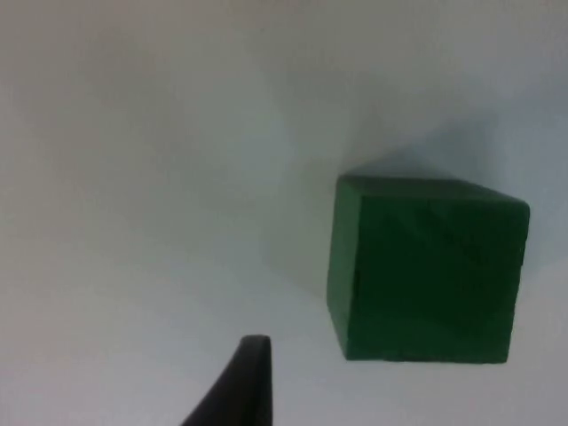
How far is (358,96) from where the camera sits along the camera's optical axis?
0.197 metres

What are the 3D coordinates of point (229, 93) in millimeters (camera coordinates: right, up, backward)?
(-21, 46, -195)

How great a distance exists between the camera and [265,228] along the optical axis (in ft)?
0.669

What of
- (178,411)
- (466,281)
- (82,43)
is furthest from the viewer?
(178,411)

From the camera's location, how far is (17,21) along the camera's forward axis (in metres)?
0.188

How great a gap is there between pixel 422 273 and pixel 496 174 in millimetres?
68

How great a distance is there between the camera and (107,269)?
0.204 meters

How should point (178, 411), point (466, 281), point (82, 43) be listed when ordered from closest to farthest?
point (466, 281), point (82, 43), point (178, 411)

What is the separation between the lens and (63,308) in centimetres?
20.6

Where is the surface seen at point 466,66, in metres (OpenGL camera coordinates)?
(0.064, 0.056, -0.197)

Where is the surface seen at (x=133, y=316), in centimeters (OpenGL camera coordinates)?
(-5.8, -3.6, -20.8)

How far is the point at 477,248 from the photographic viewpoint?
0.158 meters

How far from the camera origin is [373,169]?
202 mm

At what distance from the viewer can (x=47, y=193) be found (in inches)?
7.81

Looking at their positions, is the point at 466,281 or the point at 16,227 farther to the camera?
the point at 16,227

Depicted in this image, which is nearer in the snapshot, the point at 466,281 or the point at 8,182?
the point at 466,281

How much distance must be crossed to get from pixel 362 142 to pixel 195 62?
0.066 meters

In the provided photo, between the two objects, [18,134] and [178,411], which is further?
[178,411]

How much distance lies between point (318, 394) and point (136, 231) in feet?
0.312

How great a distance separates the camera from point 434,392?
0.716 feet

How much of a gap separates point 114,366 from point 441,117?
15.5 cm

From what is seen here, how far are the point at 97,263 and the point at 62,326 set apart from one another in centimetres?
2.8

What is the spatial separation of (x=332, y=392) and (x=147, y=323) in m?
0.077
